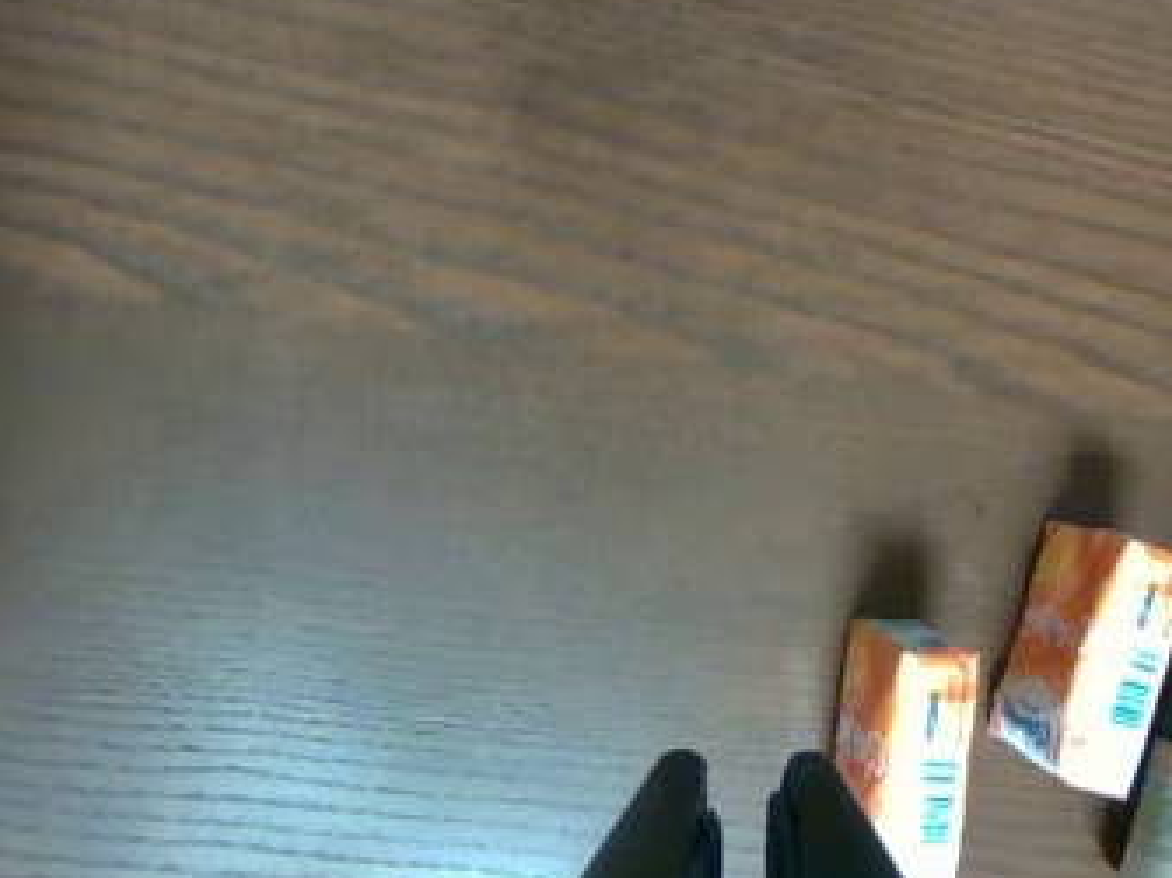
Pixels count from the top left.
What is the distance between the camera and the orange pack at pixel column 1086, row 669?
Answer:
Estimated at 13.1 inches.
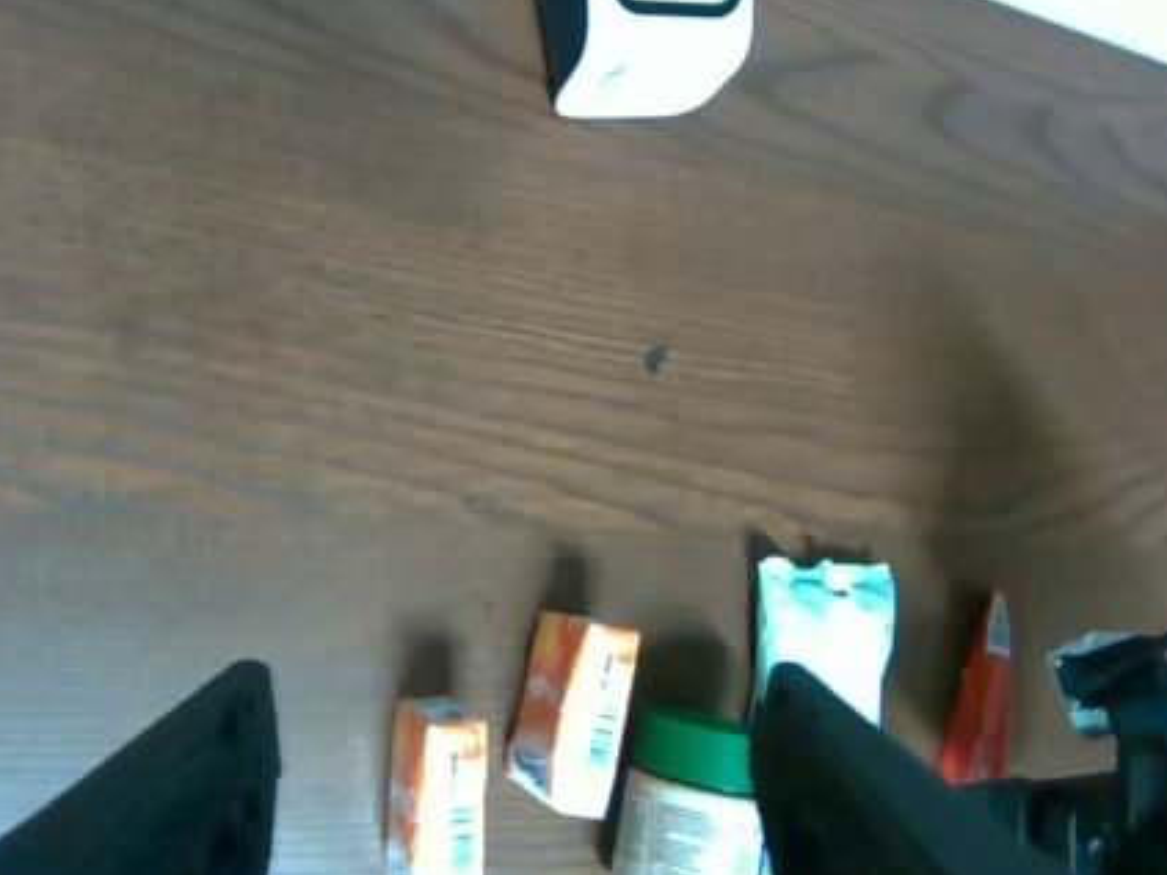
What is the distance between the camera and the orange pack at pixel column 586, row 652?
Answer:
Estimated at 14.2 inches.
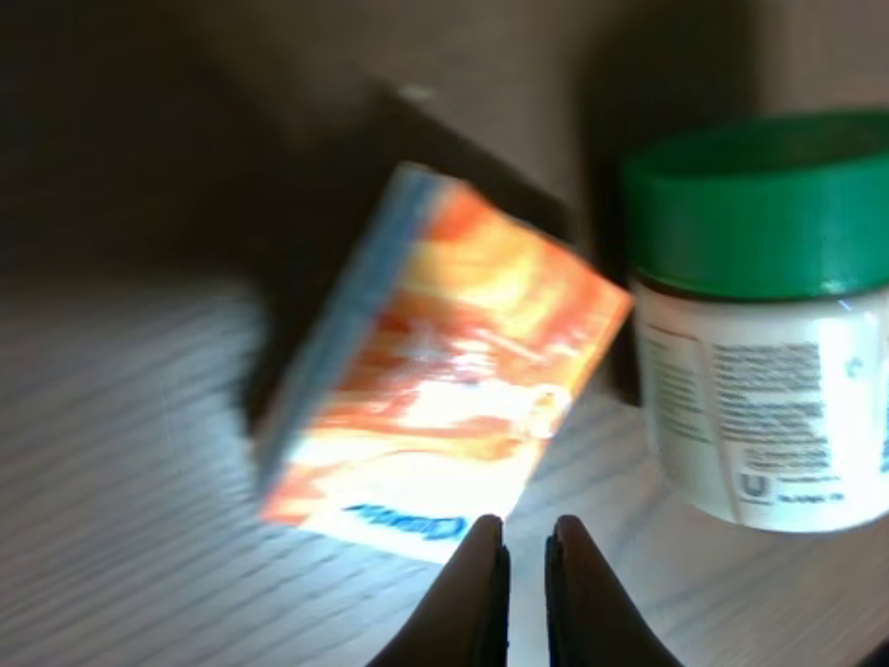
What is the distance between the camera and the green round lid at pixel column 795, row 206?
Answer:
Estimated at 4.0 inches.
